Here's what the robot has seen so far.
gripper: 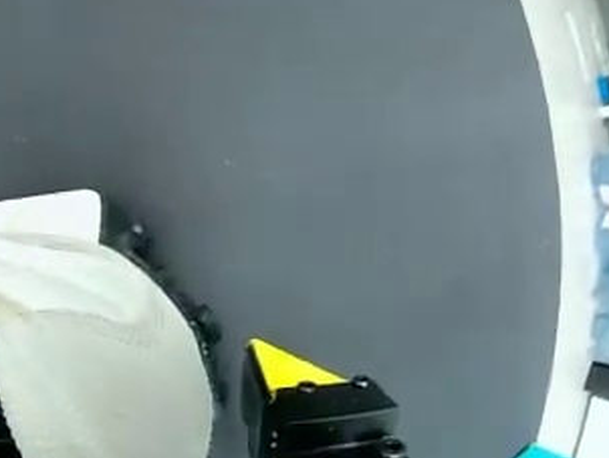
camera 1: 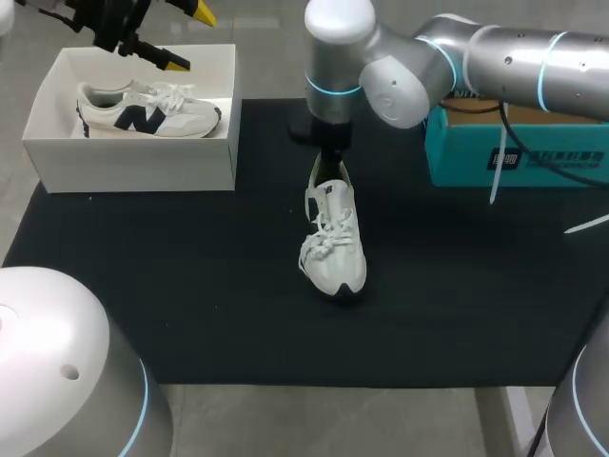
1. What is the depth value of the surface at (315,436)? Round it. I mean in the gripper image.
9 centimetres
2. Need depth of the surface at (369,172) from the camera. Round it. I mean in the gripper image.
19 centimetres
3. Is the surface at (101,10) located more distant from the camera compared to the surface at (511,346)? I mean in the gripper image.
no
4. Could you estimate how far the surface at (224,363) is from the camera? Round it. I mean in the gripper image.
17 centimetres
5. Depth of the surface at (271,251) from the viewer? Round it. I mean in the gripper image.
17 centimetres
